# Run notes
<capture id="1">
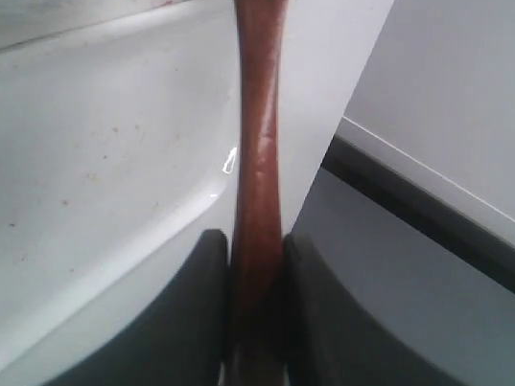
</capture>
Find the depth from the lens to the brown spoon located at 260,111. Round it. Approx. 10 cm.
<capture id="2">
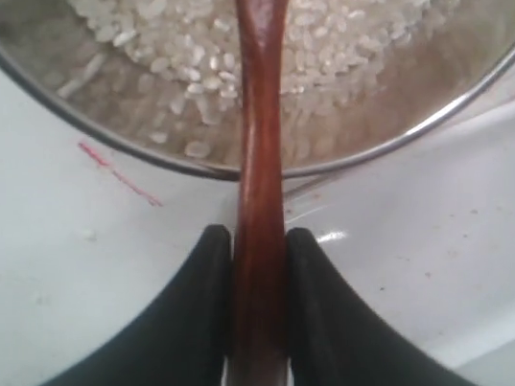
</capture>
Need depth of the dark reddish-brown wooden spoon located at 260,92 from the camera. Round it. Approx. 9 cm.
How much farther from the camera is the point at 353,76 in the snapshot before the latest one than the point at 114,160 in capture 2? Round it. 39 cm.
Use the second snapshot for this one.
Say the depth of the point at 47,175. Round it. Approx. 16 cm.
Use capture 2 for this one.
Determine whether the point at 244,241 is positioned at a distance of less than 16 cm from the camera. Yes.
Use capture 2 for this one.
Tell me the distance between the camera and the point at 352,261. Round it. Approx. 24 cm.
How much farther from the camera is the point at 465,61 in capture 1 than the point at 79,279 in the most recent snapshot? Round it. 65 cm.
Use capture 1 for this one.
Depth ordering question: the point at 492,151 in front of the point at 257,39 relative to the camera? No.
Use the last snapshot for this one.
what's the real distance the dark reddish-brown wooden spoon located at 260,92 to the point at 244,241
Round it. Approx. 3 cm.
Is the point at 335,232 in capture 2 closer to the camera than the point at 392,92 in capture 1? Yes.
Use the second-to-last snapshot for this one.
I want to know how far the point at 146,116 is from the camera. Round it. Approx. 25 cm.
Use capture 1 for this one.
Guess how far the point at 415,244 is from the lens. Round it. Approx. 109 cm.
